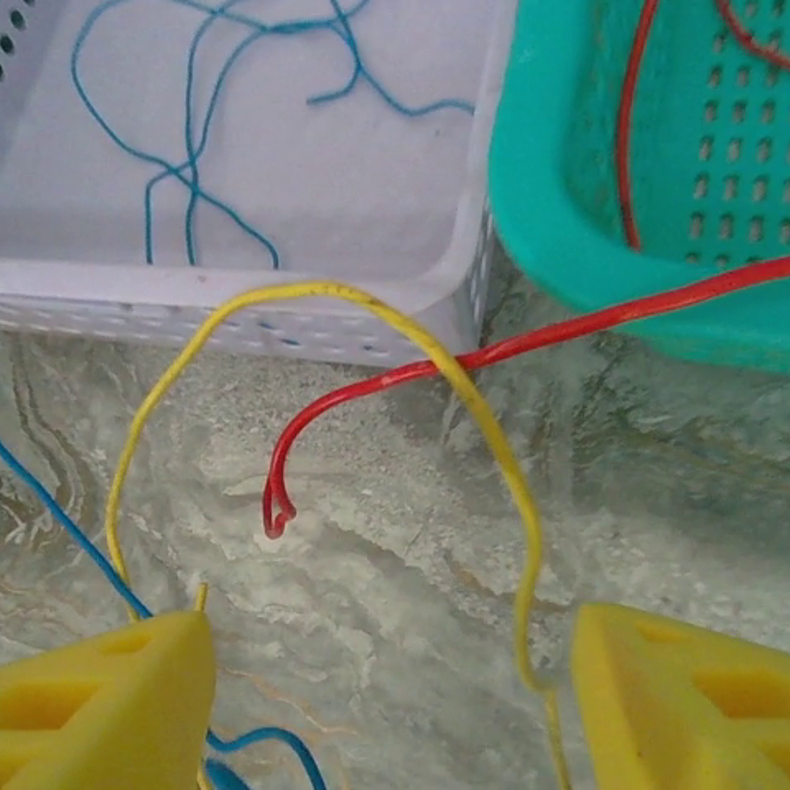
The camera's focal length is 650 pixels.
<question>How far does the arm still need to advance before the fingertips are even with the teal basket at (x=762, y=163)?</question>
<answer>Approx. 6.1 inches.</answer>
<question>how far sideways is the teal basket at (x=762, y=163) from the tool tip</question>
<answer>Just about 4.9 inches to the right.</answer>
